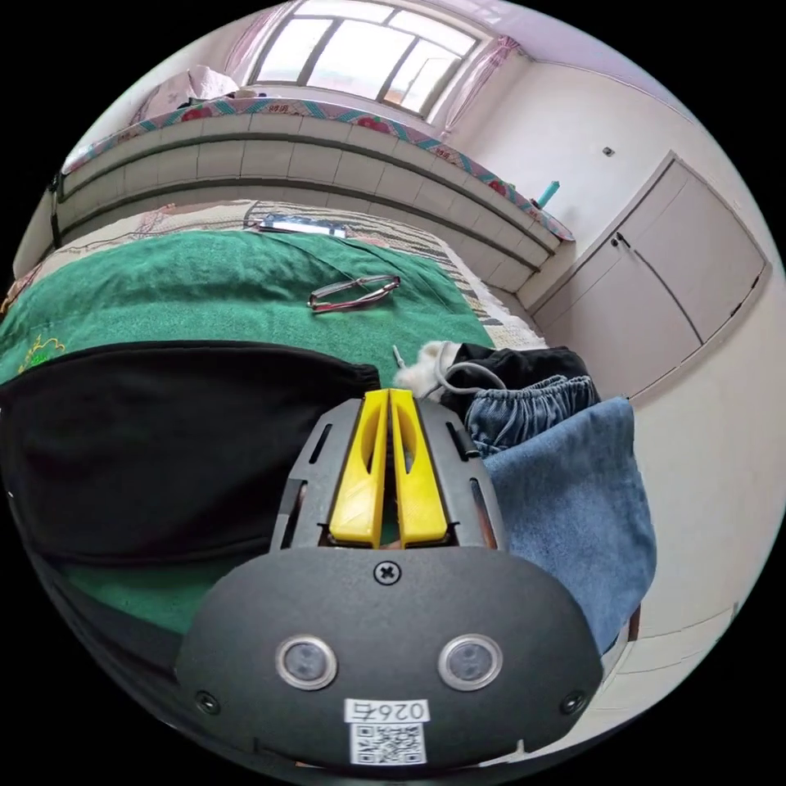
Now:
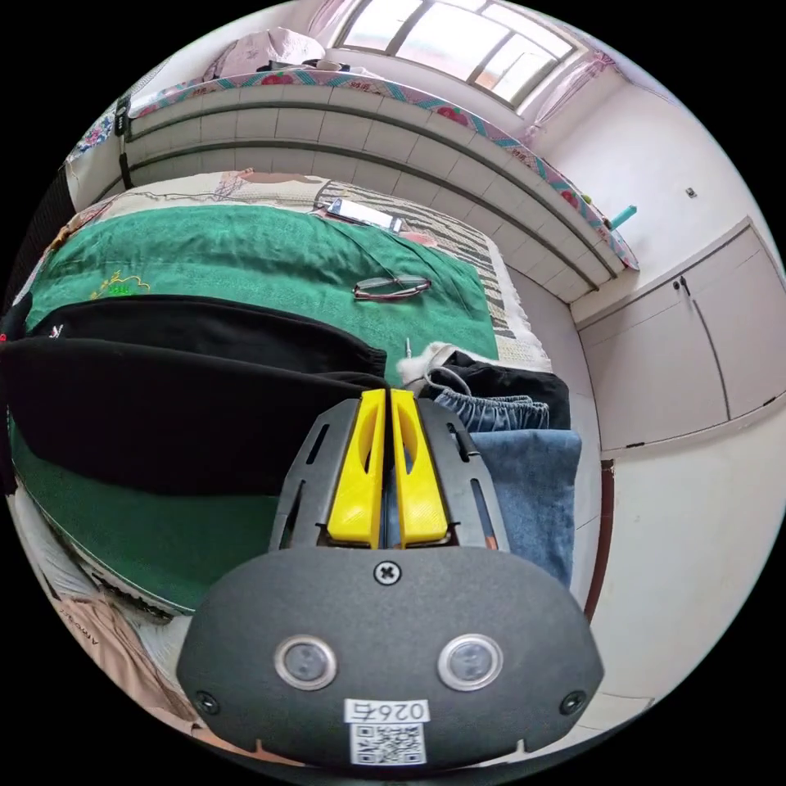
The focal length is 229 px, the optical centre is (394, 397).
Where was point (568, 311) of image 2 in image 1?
[516, 300]
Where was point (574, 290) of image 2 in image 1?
[517, 278]
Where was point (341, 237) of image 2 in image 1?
[281, 245]
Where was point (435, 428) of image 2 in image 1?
moved
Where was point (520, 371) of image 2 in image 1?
[537, 352]
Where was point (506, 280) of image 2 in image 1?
[467, 271]
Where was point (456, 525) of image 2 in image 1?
on the gripper
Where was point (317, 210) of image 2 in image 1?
[248, 228]
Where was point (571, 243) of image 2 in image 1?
[505, 232]
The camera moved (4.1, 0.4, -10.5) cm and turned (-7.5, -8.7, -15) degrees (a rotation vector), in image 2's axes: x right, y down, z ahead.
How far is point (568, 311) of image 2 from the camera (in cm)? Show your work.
In image 1: (516, 300)
Lens distortion: too large to triangulate
Estimated depth ≈ 164.4 cm
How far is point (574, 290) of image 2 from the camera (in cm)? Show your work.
In image 1: (517, 278)
Lens distortion: too large to triangulate
Estimated depth ≈ 147.3 cm
